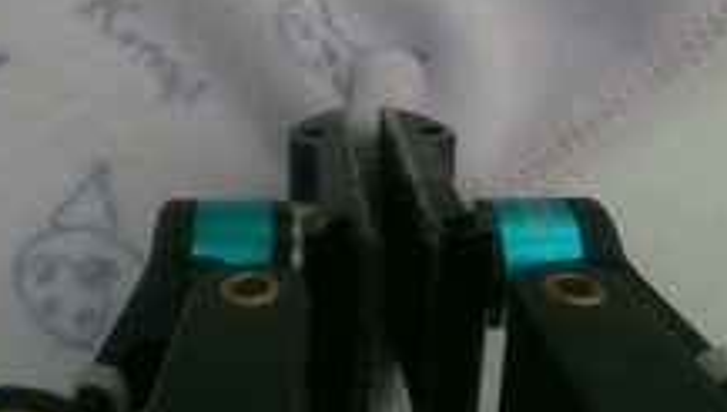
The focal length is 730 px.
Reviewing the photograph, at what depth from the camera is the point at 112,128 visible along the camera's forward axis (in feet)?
0.354

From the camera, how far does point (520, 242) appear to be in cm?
8.1

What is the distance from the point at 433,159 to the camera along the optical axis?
3.53 inches

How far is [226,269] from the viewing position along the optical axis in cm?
7.3

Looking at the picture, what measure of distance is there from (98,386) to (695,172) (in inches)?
4.02

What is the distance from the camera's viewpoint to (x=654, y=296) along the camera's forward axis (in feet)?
0.259

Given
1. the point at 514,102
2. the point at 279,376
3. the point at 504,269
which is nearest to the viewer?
the point at 279,376

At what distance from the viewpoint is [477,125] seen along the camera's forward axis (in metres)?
0.107

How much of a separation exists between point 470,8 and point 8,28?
7.8 centimetres

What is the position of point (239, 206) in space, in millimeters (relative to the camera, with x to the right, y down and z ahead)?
(-14, 0, 83)

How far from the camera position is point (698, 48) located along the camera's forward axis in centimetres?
12.7

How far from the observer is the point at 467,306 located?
0.260ft

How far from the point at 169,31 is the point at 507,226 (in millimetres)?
66

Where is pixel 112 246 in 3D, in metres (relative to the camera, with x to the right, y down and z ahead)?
(-0.035, 0.006, 0.099)

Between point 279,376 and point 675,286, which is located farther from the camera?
point 675,286

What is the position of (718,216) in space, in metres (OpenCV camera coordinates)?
(0.057, 0.001, 0.123)

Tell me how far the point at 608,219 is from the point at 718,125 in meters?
0.059

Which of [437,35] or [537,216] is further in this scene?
[437,35]

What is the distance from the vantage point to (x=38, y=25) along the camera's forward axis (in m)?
0.117

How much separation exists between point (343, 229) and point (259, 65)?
4.3 centimetres

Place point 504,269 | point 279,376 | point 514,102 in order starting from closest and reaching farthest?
point 279,376
point 504,269
point 514,102

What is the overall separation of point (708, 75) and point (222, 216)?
0.310 feet

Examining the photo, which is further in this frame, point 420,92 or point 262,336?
point 420,92
